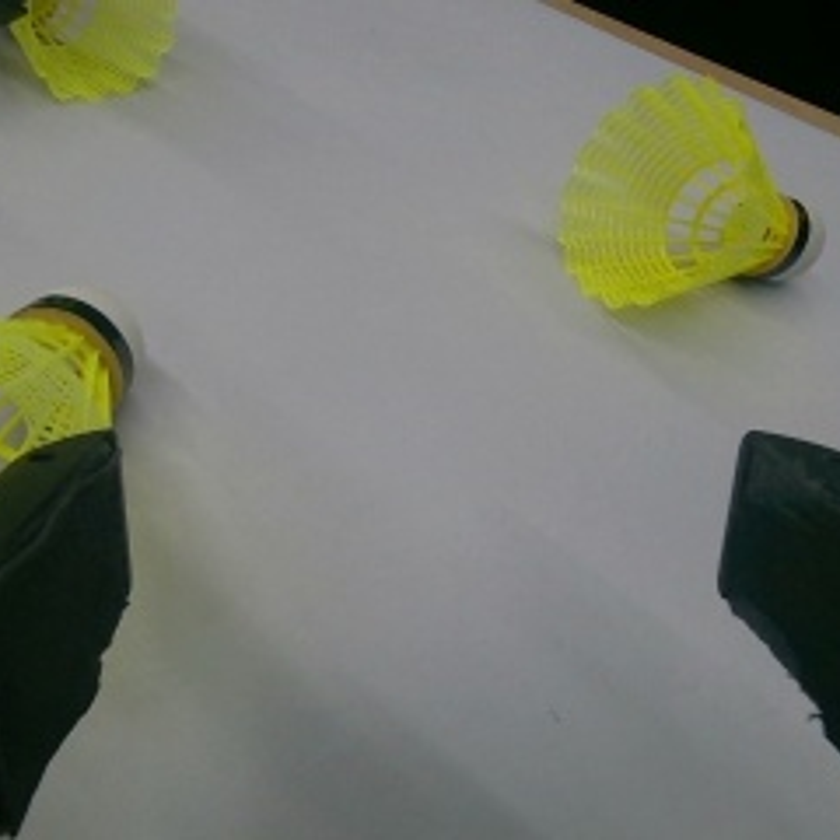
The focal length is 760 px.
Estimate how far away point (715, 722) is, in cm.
14.1
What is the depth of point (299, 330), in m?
0.196
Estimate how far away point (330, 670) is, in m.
0.134
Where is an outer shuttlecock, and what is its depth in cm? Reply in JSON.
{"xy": [684, 218], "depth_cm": 24.7}
